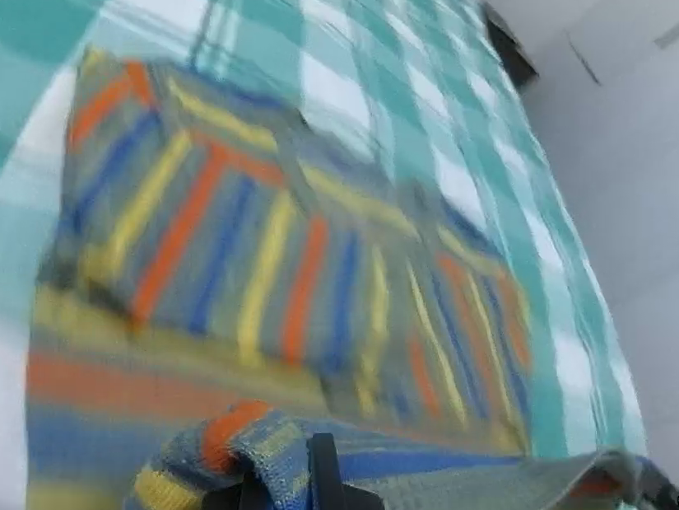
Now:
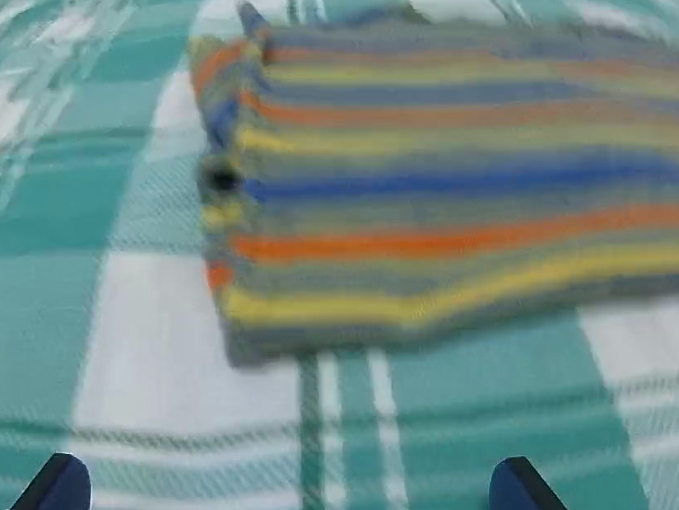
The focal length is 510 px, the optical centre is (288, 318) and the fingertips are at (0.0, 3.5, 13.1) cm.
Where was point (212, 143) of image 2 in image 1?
[68, 224]
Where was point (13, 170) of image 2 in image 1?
out of view
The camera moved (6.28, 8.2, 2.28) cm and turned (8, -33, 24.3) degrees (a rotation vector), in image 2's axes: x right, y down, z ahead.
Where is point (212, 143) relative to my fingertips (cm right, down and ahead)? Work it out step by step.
Same point in image 1: (68, 224)
Lens distortion: noticeable, but triangulation still works here
With the camera's turn undone = (68, 224) rotated by (-8, 33, -24.3) degrees = (365, 331)
Shift in y = 331 - 143 = 188 px
Pixels from centre = 331 - 318 = 13 px
Depth = (focal length · move down - pixels from centre · move ahead) / shift = (510 · 8.2 - 13 · 2.28) / 188 = (4182 - 29.64) / 188 = 4152.36 / 188 = 22.1 cm
Right of the camera ≈ -3.5 cm
Down from the camera ≈ -8.0 cm
From the fingertips = (right, down, depth) - fingertips = (-3.5, -8.0, 22.1) - (0.0, 3.5, 13.1) = (-3.5, -11.5, 9.0) cm
Between the fingers? no
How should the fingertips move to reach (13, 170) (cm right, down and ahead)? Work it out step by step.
Same point in image 1: out of view, so can't triangulate
Depth by eye ≈ 23.4 cm
Right of the camera ≈ -14.6 cm
Down from the camera ≈ -7.9 cm
From the fingertips = (right, down, depth) - fingertips = (-14.6, -7.9, 23.4) - (0.0, 3.5, 13.1) = (-14.6, -11.4, 10.3) cm
Between the fingers? no
